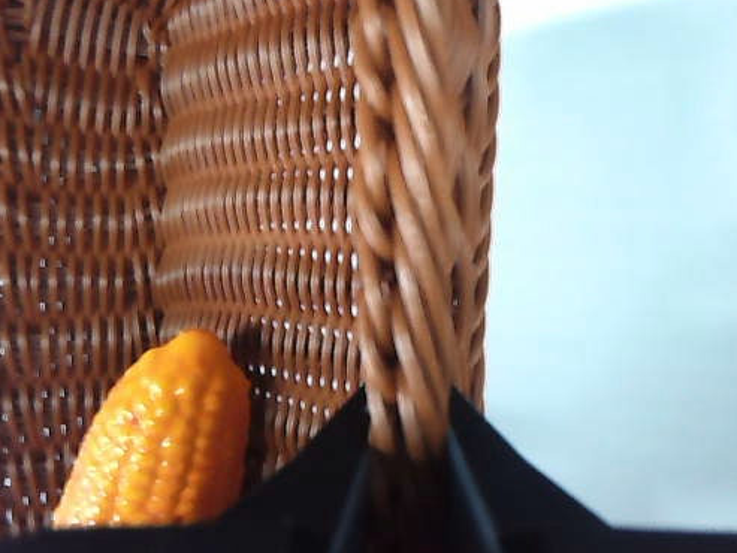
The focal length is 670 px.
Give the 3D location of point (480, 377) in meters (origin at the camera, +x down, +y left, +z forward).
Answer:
(0.021, -0.024, 0.142)

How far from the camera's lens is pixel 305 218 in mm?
194

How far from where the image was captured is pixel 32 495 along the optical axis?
221mm

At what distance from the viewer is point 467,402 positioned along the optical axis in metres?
0.116

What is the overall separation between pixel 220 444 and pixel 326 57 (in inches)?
4.50

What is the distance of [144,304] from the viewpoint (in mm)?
245

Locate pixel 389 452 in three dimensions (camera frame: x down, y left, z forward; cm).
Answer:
(2.8, -0.3, 10.7)

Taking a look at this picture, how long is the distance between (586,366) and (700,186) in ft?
0.328

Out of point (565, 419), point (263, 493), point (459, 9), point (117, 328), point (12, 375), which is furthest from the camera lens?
point (565, 419)

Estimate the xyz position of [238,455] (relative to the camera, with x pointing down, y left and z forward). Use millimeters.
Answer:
(53, 38, 202)

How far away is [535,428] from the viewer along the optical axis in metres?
0.313

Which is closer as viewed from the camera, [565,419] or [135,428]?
[135,428]

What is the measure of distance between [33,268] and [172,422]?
0.254 feet

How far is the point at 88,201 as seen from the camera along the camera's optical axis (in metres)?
0.237

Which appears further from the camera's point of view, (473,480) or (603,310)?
(603,310)

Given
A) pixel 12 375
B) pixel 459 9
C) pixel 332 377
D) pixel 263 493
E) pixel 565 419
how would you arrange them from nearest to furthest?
pixel 263 493 < pixel 459 9 < pixel 332 377 < pixel 12 375 < pixel 565 419

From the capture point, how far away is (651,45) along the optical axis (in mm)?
349

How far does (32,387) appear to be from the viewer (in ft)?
0.737

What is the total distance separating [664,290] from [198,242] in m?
0.205

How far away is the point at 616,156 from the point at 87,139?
9.66 inches

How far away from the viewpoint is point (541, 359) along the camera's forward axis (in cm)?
32.4

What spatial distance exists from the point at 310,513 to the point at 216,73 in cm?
17.4

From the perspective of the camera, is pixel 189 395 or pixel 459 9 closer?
pixel 459 9
